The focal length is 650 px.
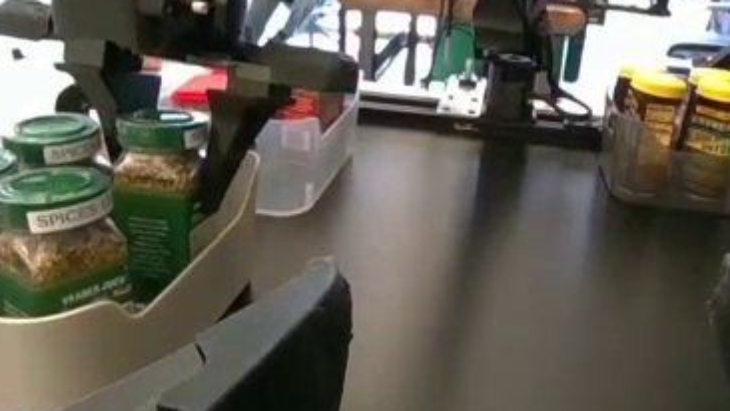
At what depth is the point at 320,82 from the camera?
0.345 meters

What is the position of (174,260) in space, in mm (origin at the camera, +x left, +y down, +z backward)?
(100, 29, -369)

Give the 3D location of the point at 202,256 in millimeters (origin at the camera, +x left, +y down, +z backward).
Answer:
(81, 26, -350)

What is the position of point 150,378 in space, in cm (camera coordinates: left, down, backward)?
(2.1, 1.7, -7.0)

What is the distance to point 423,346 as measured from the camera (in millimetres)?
396

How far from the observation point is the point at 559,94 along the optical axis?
75.3 centimetres

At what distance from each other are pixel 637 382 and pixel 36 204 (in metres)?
0.325

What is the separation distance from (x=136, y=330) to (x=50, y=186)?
0.256 ft

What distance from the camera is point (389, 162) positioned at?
2.130 ft

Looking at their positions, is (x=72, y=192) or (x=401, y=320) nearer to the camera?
(x=72, y=192)

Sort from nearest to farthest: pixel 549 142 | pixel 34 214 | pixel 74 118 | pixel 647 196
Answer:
pixel 34 214 < pixel 74 118 < pixel 647 196 < pixel 549 142

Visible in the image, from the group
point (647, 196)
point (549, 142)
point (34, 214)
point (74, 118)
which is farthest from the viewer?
point (549, 142)

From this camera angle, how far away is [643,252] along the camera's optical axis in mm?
500

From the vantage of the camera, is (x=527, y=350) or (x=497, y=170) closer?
(x=527, y=350)

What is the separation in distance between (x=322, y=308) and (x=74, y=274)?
26.1 cm

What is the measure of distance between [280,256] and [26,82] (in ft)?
1.620

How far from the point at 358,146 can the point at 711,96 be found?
0.350m

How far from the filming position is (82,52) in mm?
350

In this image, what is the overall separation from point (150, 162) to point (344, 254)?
175 millimetres

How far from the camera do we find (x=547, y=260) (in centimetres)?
49.1

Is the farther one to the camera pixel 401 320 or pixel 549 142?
pixel 549 142

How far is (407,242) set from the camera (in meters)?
0.512

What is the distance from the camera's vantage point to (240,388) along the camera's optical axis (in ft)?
0.227
